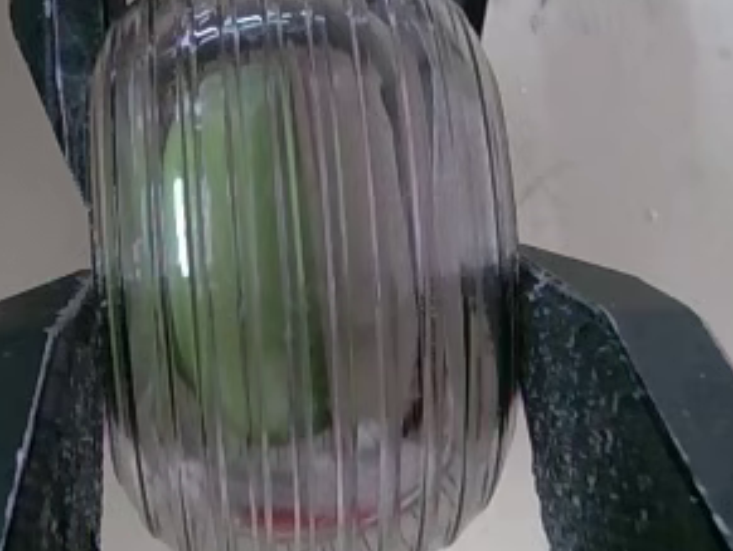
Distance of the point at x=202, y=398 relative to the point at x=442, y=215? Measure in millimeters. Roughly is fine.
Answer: 29 millimeters
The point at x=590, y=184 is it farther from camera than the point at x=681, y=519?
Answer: Yep
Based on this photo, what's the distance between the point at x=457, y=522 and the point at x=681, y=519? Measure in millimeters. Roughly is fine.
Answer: 37 millimeters
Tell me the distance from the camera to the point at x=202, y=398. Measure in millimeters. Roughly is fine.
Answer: 93 millimeters
